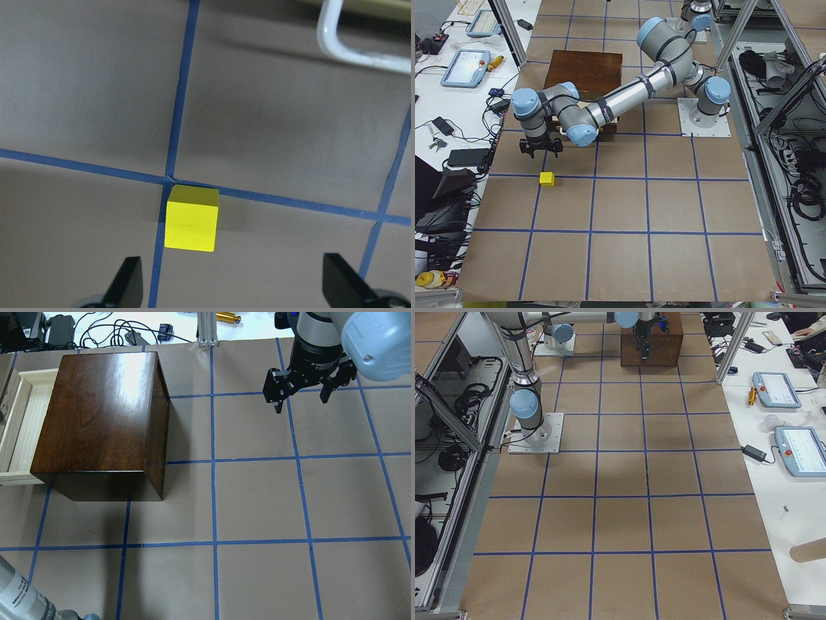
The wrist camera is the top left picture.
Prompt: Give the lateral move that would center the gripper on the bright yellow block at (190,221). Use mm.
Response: left by 29 mm

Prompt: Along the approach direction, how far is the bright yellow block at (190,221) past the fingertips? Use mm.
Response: ~132 mm

